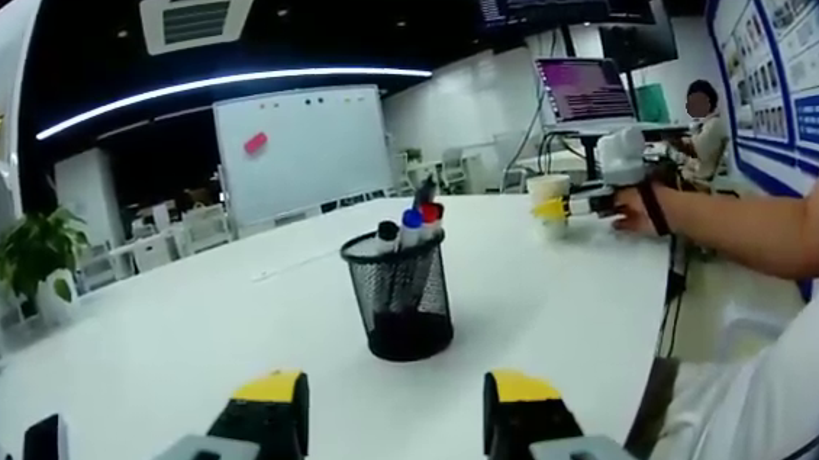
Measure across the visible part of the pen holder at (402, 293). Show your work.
True size ≈ 7.1 cm
Opposite edges: (359, 300), (445, 291)
Size in pixels = sqrt((445 - 359)^2 + (300 - 291)^2) = 86 px
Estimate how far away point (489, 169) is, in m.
4.776
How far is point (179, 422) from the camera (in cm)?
17.1
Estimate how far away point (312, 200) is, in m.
1.440
